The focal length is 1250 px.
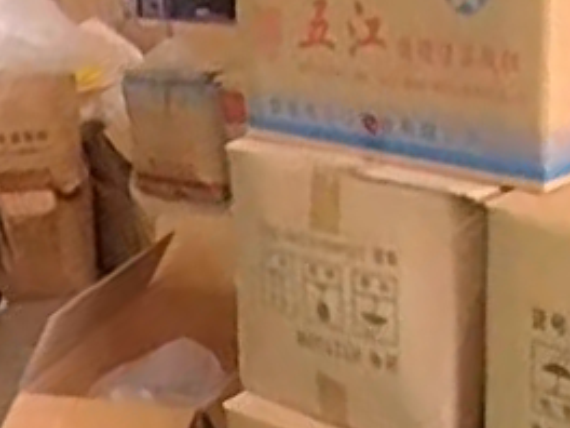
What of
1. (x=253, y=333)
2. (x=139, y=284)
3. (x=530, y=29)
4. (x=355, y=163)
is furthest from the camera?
(x=139, y=284)

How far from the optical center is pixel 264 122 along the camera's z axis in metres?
1.906

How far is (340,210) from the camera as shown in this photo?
1.779 meters

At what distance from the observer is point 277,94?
72.86 inches

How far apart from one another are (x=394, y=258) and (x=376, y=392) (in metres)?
0.209

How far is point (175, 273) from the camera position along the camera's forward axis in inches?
114.54

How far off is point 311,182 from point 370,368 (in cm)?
27.9

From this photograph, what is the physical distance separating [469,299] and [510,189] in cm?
15.8

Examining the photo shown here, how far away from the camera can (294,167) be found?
182.2 centimetres

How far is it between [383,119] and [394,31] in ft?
0.436

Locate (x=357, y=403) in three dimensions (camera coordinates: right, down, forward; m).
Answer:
(0.106, 0.276, 1.837)

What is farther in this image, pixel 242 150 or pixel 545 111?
pixel 242 150

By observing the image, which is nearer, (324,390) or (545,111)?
(545,111)

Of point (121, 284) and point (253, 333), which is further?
point (121, 284)

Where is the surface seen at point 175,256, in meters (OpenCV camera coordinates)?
(-0.254, 0.098, 2.958)

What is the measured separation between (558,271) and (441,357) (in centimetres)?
23.6

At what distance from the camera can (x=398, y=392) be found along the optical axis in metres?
1.776

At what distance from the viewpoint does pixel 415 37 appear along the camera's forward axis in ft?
5.453

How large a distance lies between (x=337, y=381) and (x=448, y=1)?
589 millimetres

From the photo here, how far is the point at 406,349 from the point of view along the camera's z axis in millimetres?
1743

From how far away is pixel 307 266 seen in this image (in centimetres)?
183.7

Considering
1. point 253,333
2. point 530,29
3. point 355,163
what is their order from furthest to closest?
point 253,333 → point 355,163 → point 530,29

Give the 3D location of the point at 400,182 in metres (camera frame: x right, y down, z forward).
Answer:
(0.158, -0.043, 1.710)
